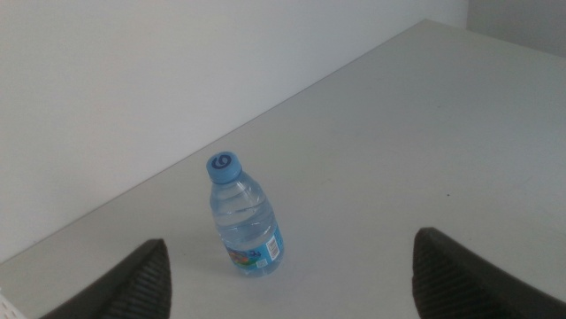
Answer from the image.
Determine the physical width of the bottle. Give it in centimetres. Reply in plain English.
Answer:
The width of the bottle is 6.1 cm.
